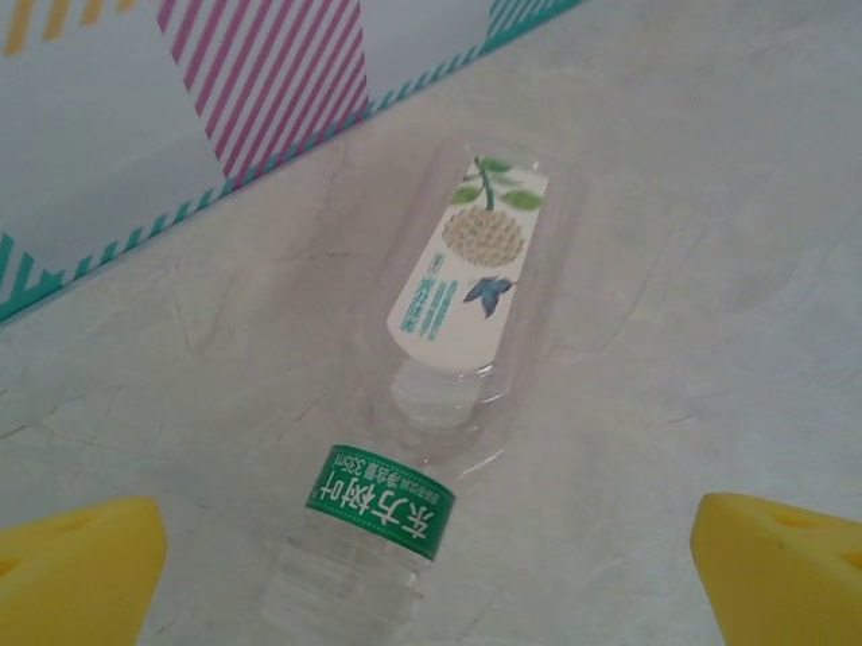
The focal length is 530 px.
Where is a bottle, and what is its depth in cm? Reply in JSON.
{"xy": [441, 357], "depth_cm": 14.3}
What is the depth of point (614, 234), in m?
0.237
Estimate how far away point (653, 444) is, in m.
0.194
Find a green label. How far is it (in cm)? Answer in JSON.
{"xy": [367, 490], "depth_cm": 13.7}
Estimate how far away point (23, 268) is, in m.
0.217
